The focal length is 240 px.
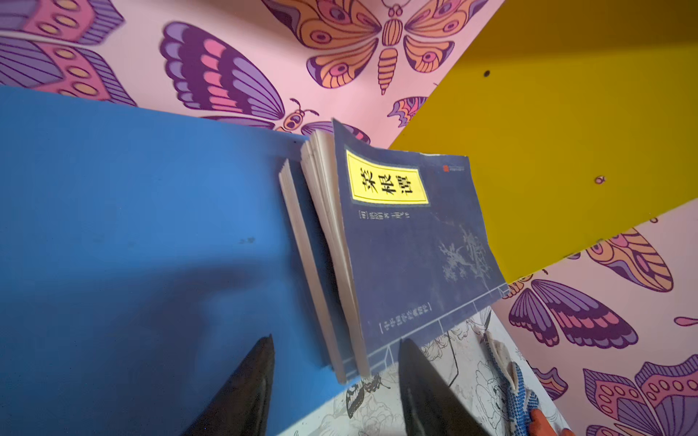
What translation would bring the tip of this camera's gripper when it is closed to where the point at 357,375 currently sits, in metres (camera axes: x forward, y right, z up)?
(0.030, 0.012, -0.026)

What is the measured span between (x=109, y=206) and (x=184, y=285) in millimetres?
55

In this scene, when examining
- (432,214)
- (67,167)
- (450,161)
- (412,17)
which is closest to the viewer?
(67,167)

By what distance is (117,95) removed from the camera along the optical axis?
269mm

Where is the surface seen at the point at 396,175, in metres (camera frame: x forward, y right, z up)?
(0.193, 0.049, 0.028)

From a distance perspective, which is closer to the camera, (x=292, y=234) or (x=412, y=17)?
(x=292, y=234)

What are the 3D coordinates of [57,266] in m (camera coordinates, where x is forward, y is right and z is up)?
(0.103, -0.117, -0.021)

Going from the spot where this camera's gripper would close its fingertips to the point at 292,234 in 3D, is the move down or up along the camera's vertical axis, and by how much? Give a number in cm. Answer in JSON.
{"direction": "up", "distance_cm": 3.7}

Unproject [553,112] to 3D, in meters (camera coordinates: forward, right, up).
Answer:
(0.203, 0.182, 0.078)

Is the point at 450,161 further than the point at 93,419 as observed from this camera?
Yes

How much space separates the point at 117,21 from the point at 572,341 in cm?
79.3

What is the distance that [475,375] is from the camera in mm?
380

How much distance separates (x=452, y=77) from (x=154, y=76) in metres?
0.327

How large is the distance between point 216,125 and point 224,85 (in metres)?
0.152

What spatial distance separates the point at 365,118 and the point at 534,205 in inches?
12.78

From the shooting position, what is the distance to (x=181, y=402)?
9.9 cm

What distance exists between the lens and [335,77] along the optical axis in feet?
1.217

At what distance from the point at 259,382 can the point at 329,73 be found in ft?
1.231

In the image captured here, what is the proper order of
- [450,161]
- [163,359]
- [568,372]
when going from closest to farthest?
[163,359]
[450,161]
[568,372]

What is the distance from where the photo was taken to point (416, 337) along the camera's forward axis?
0.142m

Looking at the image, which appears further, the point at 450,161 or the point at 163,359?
the point at 450,161

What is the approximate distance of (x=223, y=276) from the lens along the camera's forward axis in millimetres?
134

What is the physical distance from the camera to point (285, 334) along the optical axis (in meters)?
0.133

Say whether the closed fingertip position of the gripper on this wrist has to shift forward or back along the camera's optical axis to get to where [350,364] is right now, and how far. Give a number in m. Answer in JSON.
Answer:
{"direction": "forward", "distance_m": 0.030}

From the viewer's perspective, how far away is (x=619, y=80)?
17.4 centimetres

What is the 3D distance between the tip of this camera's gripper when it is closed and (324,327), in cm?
4.1

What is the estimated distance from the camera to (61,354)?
3.55 inches
